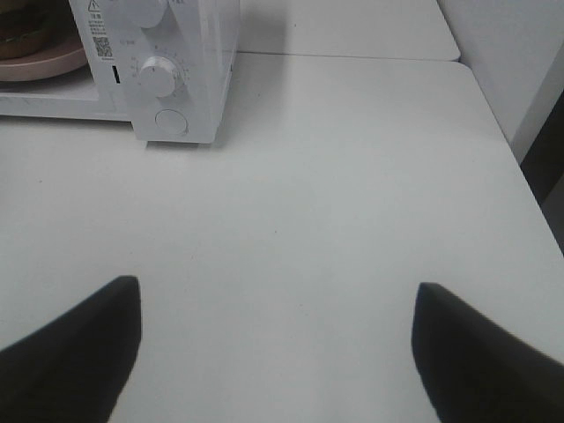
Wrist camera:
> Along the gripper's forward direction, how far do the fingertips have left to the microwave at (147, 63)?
The forward offset of the microwave at (147, 63) from the gripper's fingertips along the approach axis is 35.3 cm.
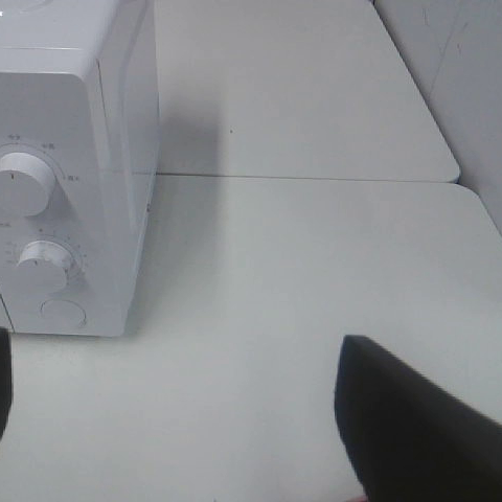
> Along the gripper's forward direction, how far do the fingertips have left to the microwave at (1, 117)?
The forward offset of the microwave at (1, 117) from the gripper's fingertips along the approach axis is 20.1 cm.
